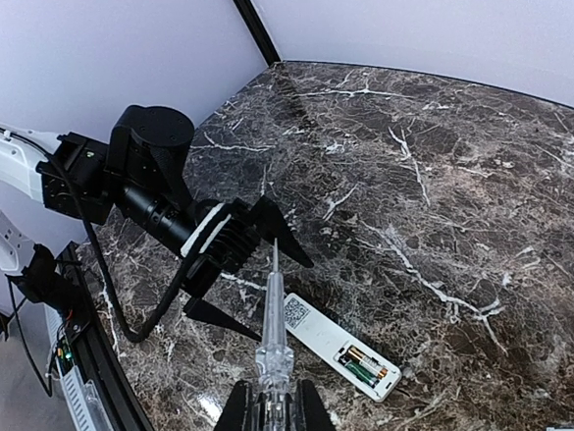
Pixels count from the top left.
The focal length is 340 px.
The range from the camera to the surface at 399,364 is 0.285 m.
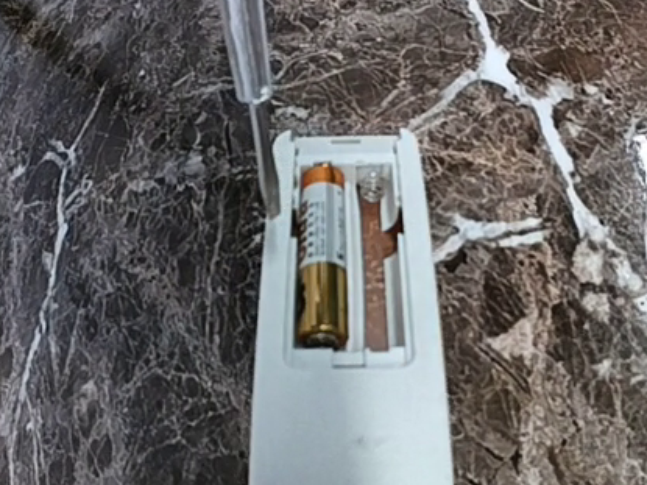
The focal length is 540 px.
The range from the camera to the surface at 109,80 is 0.275 m.
